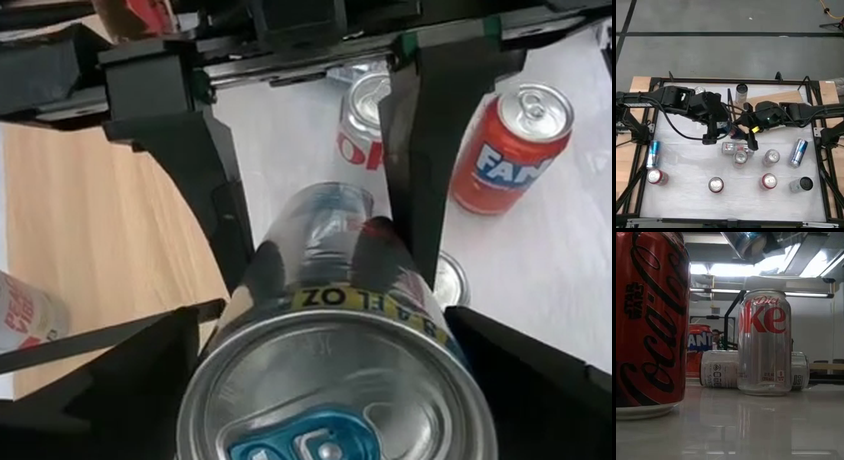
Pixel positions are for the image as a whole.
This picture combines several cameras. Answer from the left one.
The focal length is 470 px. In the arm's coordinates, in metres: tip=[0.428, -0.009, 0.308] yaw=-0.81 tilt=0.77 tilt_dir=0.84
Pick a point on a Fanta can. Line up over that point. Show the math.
Fanta can: pixel (513, 144)
Spot straight below the gripper: (313, 326)
Gap right in the picture ≈ 0.151 m
Gap up in the picture ≈ 0.176 m
Picture right, in the arm's axes = (cos(yaw), sin(yaw)) = (cos(-0.81), sin(-0.81)) = (0.689, -0.724)
Picture up, in the arm's axes = (-sin(yaw), cos(yaw)) = (0.724, 0.689)
Move = gap right × picture right + gap up × picture up = 0.151 × (0.689, -0.724) + 0.176 × (0.724, 0.689) = (0.231, 0.012) m
Target = tip + move = (0.428, -0.009) + (0.231, 0.012) = (0.659, 0.003) m
Length of the move = √(0.231² + 0.012²) = 0.231 m
Lined up before the move (within 0.02 m)? 0.231 ≥ 0.02, so no
